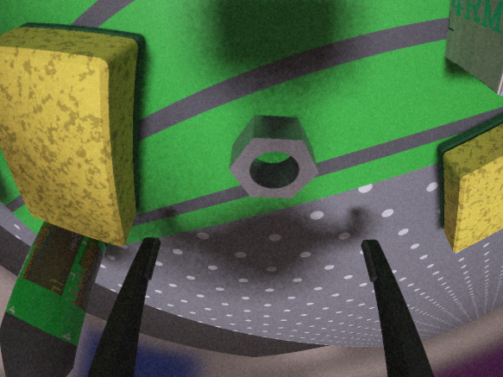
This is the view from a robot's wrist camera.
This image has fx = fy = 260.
**Question:** what's the side-to-side gap from the fingers to the bottle
Options: left 12 centimeters | right 12 centimeters
**Answer:** left 12 centimeters

**Question:** Compute the distance from the fingertips to the nut.
Options: 4 centimeters | 7 centimeters
**Answer:** 4 centimeters

**Question:** Estimate depth: the sponge at <485, 177>.
Options: 2 centimeters | 3 centimeters | 10 centimeters | 6 centimeters
**Answer:** 10 centimeters

**Question:** Which is the closer one to the gripper tips, the sponge at <72, 123> or the surface at <326, 179>?
Options: the sponge at <72, 123> | the surface at <326, 179>
**Answer:** the surface at <326, 179>

**Question:** I need the distance from the fingertips to the surface at <398, 261>.
Options: 7 centimeters | 16 centimeters
**Answer:** 16 centimeters

**Question:** How far is the sponge at <485, 177> laterally from where the fingertips are?
Options: left 11 centimeters | right 11 centimeters
**Answer:** right 11 centimeters

